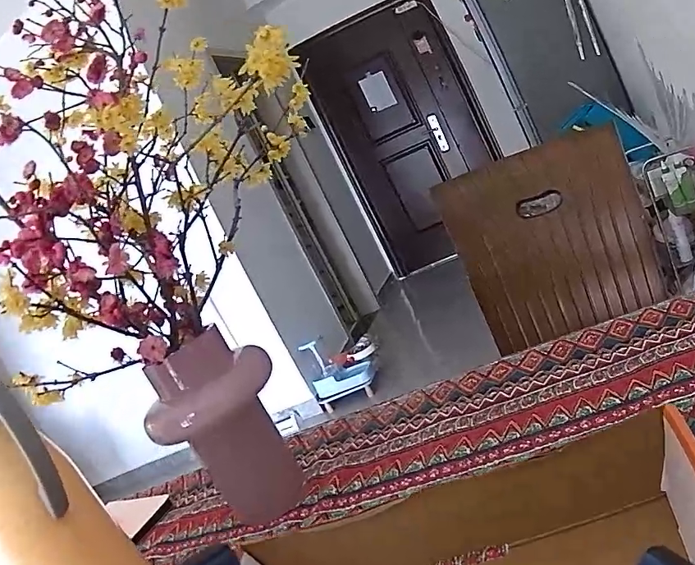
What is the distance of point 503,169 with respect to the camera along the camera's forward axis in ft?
3.898

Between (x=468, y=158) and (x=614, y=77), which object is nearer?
(x=614, y=77)

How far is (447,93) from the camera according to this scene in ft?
15.220

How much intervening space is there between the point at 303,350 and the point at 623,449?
288.1cm

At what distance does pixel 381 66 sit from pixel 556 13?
2112 mm

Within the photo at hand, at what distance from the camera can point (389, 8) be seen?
14.625ft

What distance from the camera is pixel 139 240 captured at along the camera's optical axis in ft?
1.782

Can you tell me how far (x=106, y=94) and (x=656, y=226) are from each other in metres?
1.839

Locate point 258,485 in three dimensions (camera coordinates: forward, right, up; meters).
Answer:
(0.594, -0.095, -0.202)

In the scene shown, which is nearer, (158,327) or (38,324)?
(38,324)

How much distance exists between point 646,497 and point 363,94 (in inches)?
184.13

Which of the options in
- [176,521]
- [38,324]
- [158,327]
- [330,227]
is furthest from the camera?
[330,227]

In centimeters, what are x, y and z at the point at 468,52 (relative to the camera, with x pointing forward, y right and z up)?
(434.6, 84.6, 176.8)

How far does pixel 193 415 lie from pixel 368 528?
239 millimetres

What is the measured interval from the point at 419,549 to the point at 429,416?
0.854 feet

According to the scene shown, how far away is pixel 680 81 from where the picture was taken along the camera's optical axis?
179.6 centimetres

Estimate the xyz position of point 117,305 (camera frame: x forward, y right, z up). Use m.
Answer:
(0.491, -0.194, -0.013)

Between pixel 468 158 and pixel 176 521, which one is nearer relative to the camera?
pixel 176 521

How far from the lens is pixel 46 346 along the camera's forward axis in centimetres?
340.9

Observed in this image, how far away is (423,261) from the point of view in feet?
16.319

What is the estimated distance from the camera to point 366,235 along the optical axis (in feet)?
15.630

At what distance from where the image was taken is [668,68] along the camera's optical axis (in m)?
1.867

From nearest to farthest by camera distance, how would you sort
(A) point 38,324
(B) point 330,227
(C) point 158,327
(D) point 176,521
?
(A) point 38,324, (C) point 158,327, (D) point 176,521, (B) point 330,227
